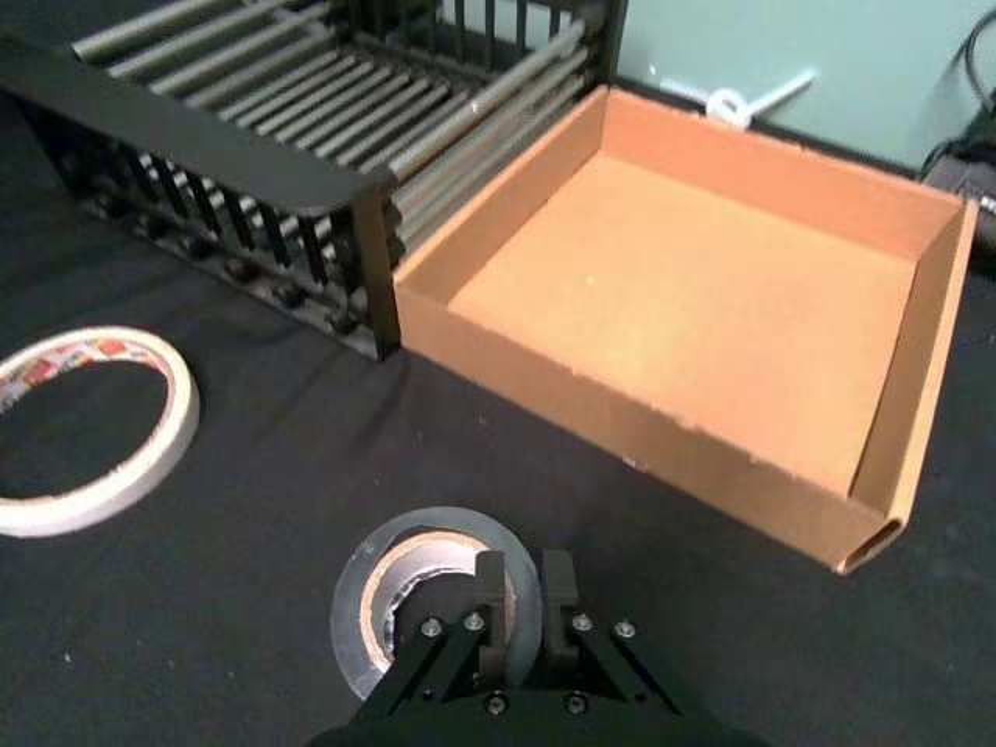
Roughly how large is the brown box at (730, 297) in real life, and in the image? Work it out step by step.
Real size ~ 20.3 cm
Opposite edges: (497, 177), (934, 402)
Size in pixels = sqrt((934 - 497)**2 + (402 - 177)**2) = 492 px
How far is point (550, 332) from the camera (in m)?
0.284
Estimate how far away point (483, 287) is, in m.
0.302
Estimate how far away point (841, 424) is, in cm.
25.5
